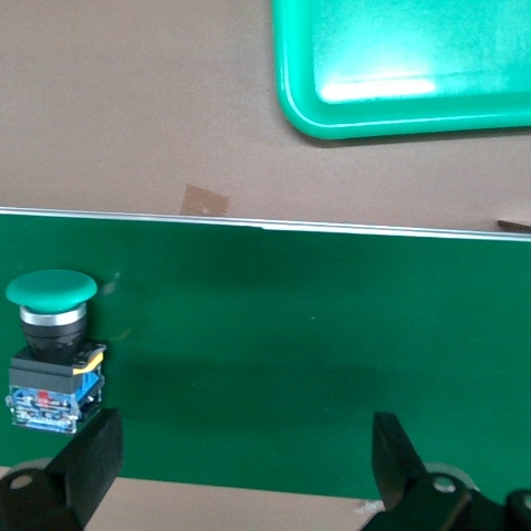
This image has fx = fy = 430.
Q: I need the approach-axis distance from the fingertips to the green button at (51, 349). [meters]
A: About 0.045 m along the axis.
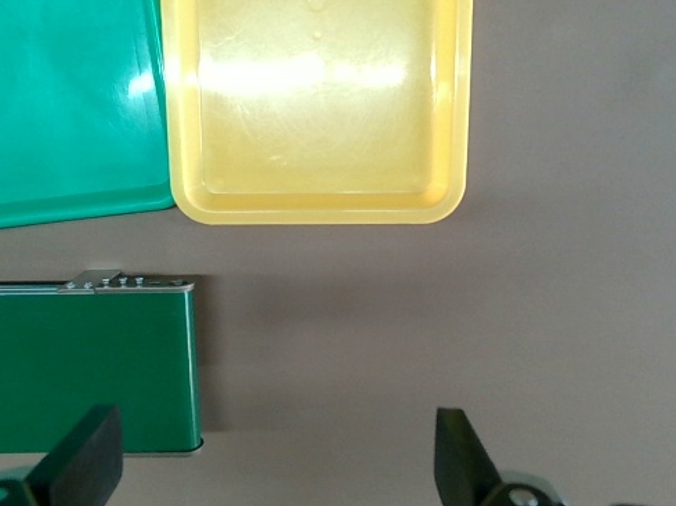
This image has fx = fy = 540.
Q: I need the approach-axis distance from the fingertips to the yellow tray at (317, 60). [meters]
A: About 0.343 m along the axis.
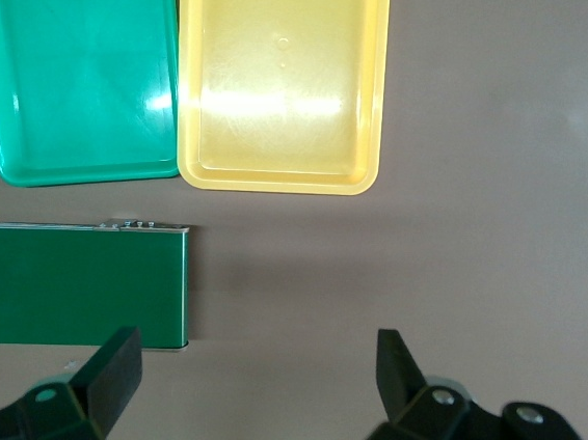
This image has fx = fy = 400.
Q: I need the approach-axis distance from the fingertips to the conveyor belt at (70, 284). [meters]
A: About 0.326 m along the axis.
